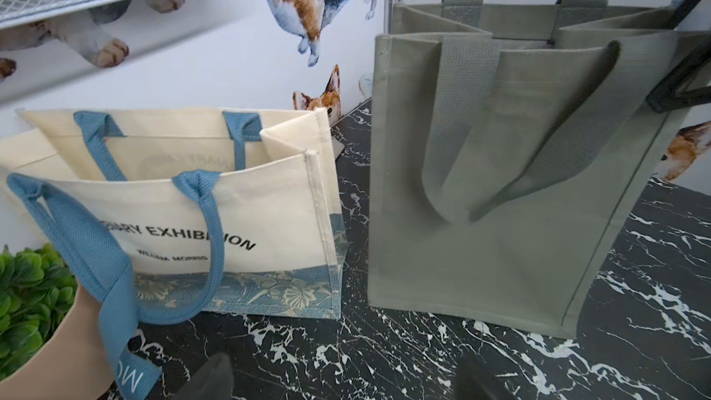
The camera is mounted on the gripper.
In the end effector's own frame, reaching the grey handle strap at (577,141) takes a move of 7.2 inches to the right, 0.9 inches up and 6.5 inches forward.
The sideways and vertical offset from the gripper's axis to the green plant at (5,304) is 11.6 inches to the left and 4.1 inches down.
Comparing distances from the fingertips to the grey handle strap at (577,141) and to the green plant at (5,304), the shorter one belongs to the grey handle strap.
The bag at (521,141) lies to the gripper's right.
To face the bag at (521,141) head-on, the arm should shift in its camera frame up.
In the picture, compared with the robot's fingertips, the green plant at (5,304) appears higher.
